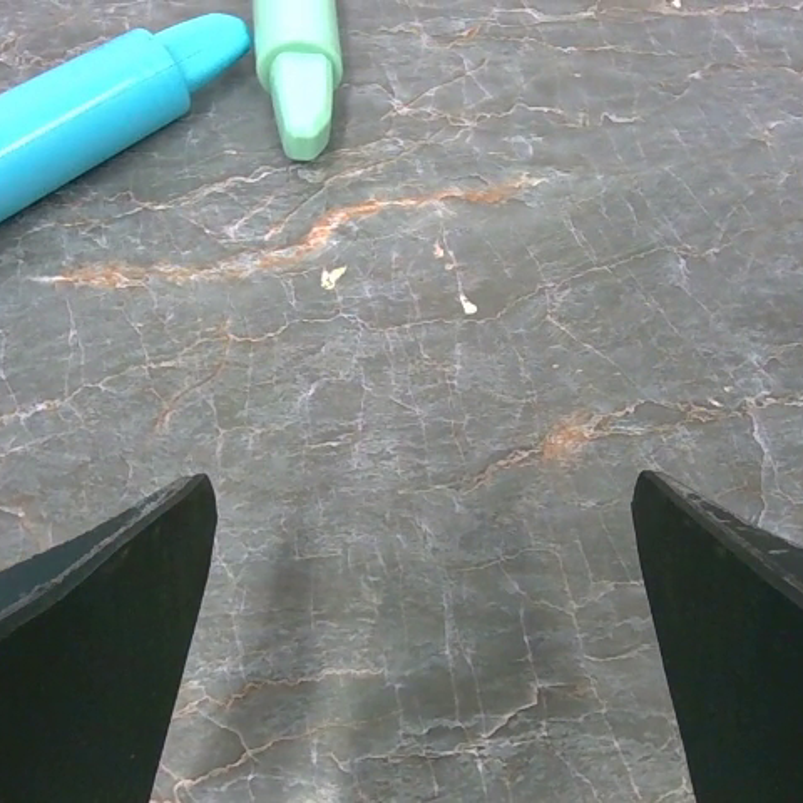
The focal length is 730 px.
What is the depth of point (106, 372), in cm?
23.0
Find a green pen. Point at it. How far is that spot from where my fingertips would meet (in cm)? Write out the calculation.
Where the fingertips would meet: at (425, 494), depth ≈ 14.9 cm
Green pen: at (306, 62), depth ≈ 25.9 cm
Ahead = object depth - fingertip depth = 25.9 - 14.9 = 11.0 cm
Right of the fingertips ≈ -4.4 cm
Down from the fingertips ≈ -14.1 cm
Straight-line distance = sqrt(ahead^2 + right^2 + down^2) = sqrt(11.0^2 + (-4.4)^2 + (-14.1)^2) = 18.4 cm
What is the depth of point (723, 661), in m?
0.10
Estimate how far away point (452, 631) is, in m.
0.20
